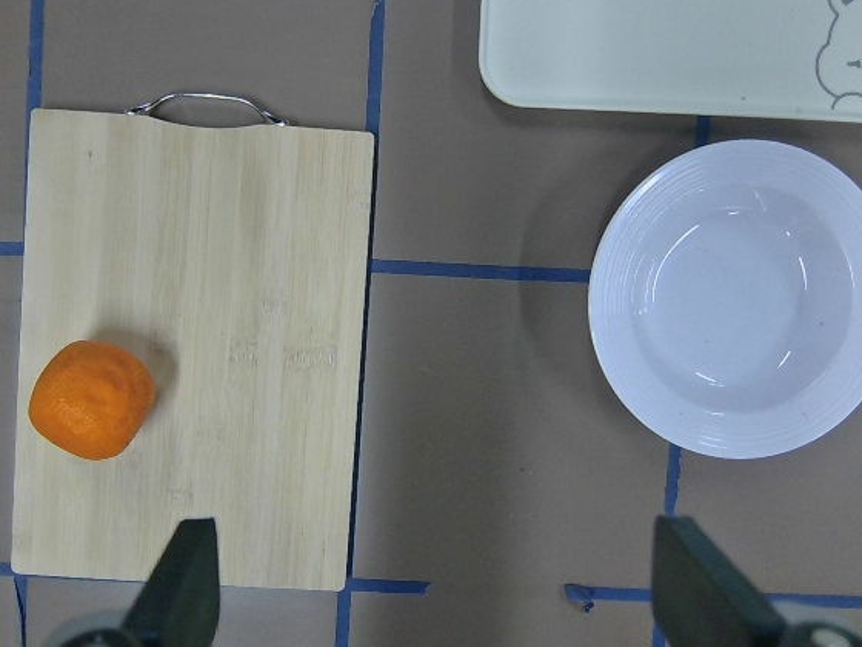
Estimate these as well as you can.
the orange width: 6.9 cm
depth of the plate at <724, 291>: 52.3 cm
